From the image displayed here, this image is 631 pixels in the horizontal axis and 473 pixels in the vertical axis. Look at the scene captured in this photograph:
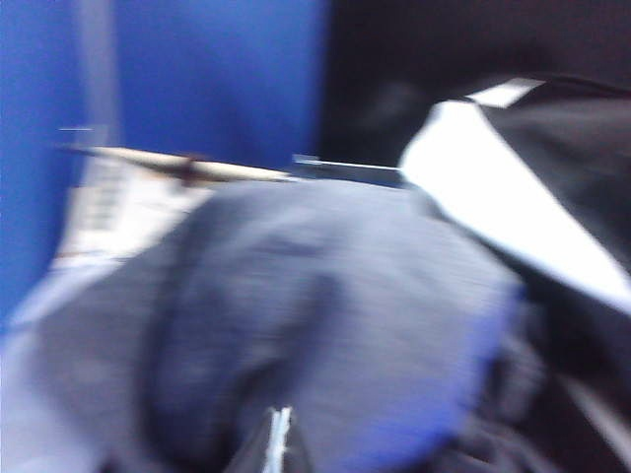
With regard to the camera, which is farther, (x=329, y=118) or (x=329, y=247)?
(x=329, y=118)

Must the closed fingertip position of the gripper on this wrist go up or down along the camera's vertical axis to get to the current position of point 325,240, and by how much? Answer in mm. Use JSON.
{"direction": "up", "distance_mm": 37}

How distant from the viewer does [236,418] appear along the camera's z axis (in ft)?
0.64

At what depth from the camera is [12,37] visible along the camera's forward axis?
0.32 meters

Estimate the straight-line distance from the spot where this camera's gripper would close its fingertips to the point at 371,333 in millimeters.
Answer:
69

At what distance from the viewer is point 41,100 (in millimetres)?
372

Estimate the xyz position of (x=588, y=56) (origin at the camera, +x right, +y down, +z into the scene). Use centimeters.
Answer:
(25.7, -17.6, 43.6)

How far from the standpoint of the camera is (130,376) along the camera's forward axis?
263 millimetres

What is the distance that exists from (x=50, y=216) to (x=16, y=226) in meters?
0.06

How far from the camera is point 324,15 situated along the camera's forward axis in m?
0.41

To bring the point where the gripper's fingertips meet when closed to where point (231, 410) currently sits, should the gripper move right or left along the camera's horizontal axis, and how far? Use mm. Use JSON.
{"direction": "left", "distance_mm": 31}

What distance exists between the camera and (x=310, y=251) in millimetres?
189

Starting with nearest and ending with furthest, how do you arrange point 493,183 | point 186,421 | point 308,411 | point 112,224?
point 308,411
point 186,421
point 493,183
point 112,224

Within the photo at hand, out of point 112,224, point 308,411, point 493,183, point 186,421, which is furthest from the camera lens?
point 112,224

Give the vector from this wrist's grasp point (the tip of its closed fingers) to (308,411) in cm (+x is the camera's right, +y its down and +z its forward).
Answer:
(0.4, 2.3, 6.3)

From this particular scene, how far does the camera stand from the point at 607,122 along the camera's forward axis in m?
0.36

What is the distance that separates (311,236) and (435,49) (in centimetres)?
30.9

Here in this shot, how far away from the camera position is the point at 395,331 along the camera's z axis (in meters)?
0.16

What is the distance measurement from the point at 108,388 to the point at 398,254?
196 millimetres

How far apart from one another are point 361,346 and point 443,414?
3.6 cm

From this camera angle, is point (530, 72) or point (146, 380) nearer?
point (146, 380)

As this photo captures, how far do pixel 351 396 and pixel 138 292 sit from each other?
18.8 cm

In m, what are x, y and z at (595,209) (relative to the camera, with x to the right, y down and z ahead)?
(0.189, -0.020, 0.313)

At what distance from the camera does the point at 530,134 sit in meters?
0.35

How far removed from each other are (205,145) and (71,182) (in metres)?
0.14

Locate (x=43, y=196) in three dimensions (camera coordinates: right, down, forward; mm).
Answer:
(-236, -35, 380)

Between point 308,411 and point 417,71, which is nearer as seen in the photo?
point 308,411
